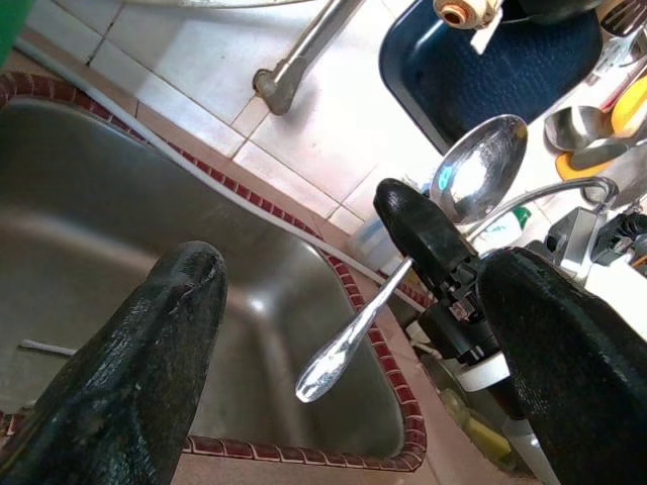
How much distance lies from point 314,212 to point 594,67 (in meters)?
0.460

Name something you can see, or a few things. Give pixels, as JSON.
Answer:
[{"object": "spoon", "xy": [392, 283]}]

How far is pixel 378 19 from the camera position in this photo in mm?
506

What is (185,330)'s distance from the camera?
2.91 inches

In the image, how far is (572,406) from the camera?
2.72 inches

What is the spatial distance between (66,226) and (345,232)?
0.404 metres

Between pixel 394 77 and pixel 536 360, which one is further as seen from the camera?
pixel 394 77

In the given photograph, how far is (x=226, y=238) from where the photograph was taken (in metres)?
0.511

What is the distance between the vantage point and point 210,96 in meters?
0.491

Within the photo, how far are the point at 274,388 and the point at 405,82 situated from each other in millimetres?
432

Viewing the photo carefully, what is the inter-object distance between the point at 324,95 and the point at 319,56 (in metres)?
0.051

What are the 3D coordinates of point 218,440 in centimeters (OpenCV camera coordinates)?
(-6.0, 10.7, 22.0)

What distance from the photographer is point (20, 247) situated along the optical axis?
387mm

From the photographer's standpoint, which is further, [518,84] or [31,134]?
[518,84]

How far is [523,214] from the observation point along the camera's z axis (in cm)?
75.5

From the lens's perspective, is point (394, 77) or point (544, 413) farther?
point (394, 77)

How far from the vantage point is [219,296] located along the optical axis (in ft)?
0.316

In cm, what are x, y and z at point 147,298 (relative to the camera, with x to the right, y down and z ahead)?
(-3.1, 0.9, 6.9)
